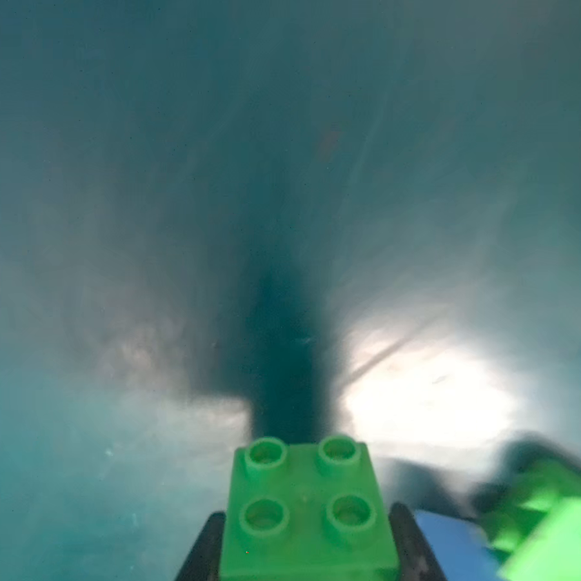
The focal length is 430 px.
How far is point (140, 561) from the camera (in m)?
0.14
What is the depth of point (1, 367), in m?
0.12
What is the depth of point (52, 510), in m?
0.13
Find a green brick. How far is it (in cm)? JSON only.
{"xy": [308, 552], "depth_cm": 7.9}
